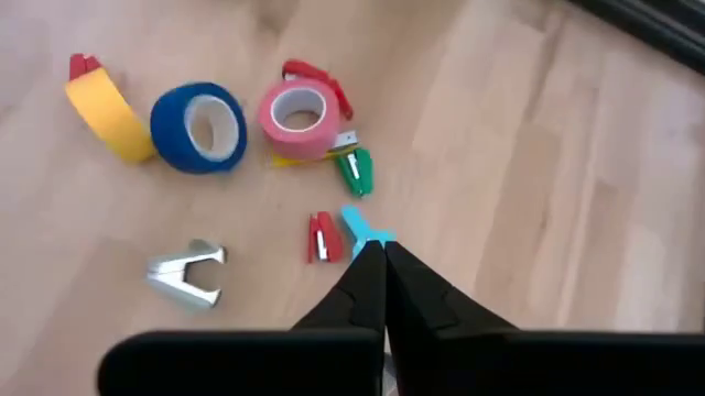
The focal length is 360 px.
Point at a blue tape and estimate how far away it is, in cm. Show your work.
Location: (194, 160)
Endpoints: (151, 128), (246, 128)
Size in pixels = 246 - 151 = 95 px
True size ≈ 6.2 cm
Depth = focal length × true size / size in pixels = 360 × 6.2 / 95 = 23.5 cm
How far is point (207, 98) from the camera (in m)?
0.243
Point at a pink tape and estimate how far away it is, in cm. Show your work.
Location: (302, 94)
Endpoints: (259, 119), (339, 119)
Size in pixels = 339 - 259 = 80 px
True size ≈ 6.0 cm
Depth = focal length × true size / size in pixels = 360 × 6.0 / 80 = 27.0 cm
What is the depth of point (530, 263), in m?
0.319
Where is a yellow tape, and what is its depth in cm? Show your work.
Location: (111, 119)
Endpoints: (94, 130), (128, 106)
Size in pixels = √((128 - 94)² + (130 - 106)²) = 42 px
True size ≈ 2.5 cm
Depth = focal length × true size / size in pixels = 360 × 2.5 / 42 = 21.4 cm
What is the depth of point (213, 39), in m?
0.297
